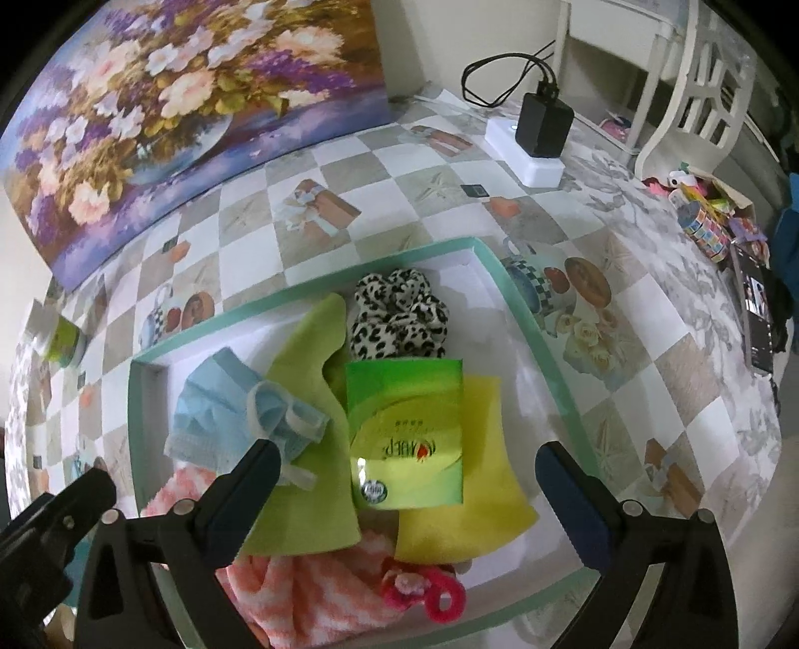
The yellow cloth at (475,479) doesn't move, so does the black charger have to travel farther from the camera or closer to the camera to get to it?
closer

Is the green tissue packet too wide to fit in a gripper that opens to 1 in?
yes

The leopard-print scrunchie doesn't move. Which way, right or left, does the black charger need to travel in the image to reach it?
left

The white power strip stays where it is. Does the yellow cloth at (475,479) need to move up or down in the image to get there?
up

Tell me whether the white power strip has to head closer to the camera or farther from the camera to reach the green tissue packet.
closer

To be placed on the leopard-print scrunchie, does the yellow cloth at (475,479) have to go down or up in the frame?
up

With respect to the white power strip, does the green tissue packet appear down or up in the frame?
down

